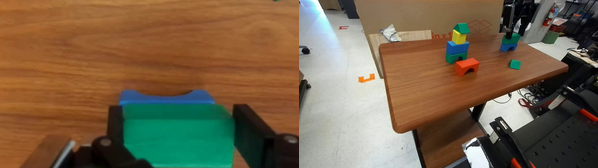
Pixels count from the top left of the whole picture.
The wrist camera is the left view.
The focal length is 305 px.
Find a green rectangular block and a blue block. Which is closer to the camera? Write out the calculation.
Green rectangular block: pixel (179, 138), depth ~ 16.4 cm
Blue block: pixel (167, 98), depth ~ 19.6 cm
Compare the depths: 16.4 < 19.6
Closer: green rectangular block
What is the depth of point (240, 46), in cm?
20.7
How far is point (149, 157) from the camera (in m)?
0.16
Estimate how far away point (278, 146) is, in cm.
11.8
